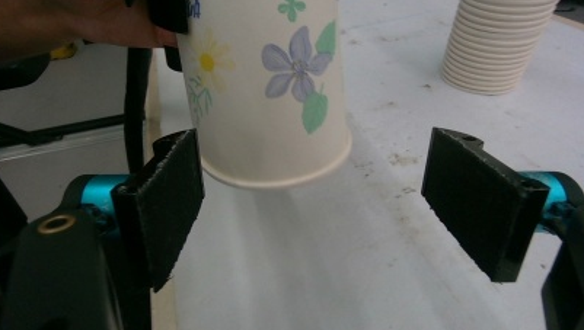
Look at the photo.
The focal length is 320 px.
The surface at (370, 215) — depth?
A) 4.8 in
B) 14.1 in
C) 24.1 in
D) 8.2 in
D) 8.2 in

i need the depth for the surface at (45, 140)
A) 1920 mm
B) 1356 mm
B) 1356 mm

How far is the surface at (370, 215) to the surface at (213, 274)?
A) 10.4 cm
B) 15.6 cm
A) 10.4 cm

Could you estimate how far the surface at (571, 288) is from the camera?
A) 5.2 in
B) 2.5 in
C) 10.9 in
B) 2.5 in

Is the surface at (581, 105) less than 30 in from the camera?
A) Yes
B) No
A) Yes

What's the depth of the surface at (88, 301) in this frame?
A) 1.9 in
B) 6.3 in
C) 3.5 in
A) 1.9 in

